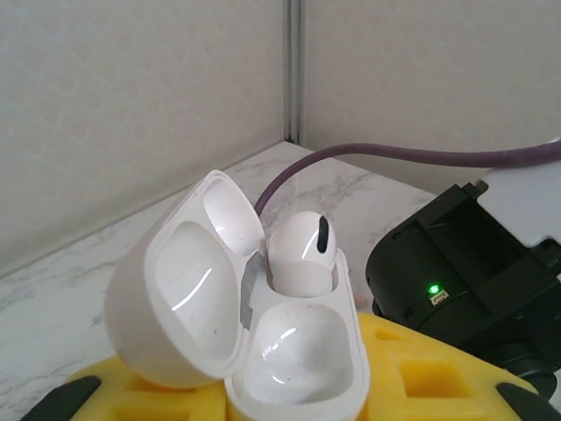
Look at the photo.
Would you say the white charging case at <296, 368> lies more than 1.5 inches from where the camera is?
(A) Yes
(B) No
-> A
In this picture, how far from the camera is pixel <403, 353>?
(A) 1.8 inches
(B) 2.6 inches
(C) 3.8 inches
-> B
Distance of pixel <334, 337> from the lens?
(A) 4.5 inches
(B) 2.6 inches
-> B
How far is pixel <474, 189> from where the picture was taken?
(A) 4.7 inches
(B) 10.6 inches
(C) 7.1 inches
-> C
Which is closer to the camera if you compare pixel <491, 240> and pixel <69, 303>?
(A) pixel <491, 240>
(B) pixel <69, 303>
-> A
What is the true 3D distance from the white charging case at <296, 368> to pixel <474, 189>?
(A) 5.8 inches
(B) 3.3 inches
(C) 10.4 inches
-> A
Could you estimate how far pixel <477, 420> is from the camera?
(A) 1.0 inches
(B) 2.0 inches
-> B
